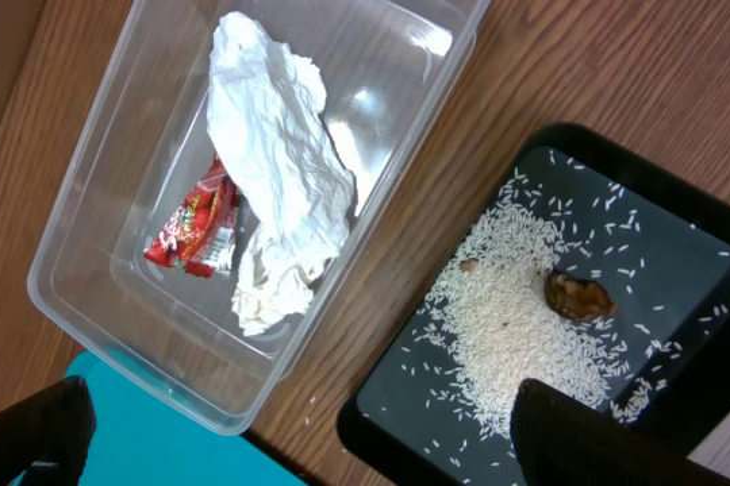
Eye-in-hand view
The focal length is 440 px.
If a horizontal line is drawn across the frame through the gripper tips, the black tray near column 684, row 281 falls above it.
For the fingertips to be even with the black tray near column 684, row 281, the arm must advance 18.2 centimeters.
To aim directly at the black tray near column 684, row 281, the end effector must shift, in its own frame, down.
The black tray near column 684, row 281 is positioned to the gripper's right.
